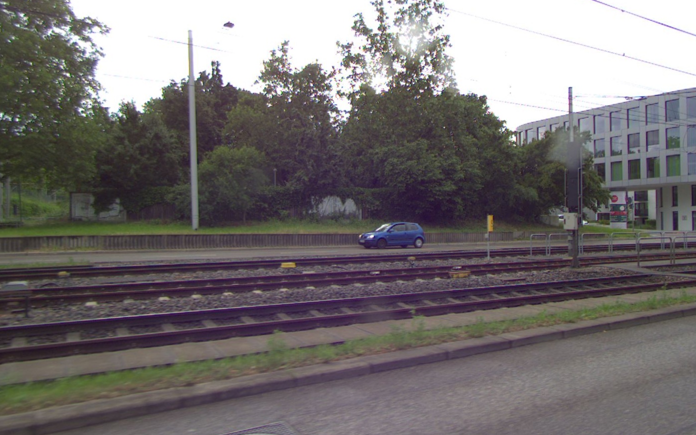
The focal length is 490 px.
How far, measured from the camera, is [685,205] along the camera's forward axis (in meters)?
70.1

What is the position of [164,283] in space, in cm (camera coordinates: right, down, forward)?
(-435, 151, 1160)

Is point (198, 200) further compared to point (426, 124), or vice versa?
point (426, 124)

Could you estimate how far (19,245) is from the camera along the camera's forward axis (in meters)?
21.3

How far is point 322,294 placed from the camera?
9950mm

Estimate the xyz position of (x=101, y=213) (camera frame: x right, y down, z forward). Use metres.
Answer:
(-16.75, -0.25, 33.06)

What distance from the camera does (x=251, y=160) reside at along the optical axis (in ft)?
102

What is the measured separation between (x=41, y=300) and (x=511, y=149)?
111 ft

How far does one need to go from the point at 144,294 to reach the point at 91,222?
20611 millimetres

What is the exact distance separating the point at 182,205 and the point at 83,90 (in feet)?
29.0

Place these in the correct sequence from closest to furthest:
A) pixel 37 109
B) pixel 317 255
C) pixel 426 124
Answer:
pixel 317 255
pixel 37 109
pixel 426 124

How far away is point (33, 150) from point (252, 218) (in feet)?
41.7

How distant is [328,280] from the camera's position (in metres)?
11.9

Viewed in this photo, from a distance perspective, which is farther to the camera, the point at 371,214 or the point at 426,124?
the point at 426,124

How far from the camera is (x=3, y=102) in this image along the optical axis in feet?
85.4

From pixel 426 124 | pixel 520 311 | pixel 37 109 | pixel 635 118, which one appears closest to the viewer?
pixel 520 311

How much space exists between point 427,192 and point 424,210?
10.6 feet

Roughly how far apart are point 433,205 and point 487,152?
582 cm

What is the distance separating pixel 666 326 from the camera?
268 inches

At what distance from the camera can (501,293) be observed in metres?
11.0

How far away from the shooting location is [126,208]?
32648 mm

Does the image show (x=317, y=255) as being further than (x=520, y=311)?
Yes

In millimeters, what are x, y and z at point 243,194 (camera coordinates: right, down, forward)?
(-6398, -1386, 30086)
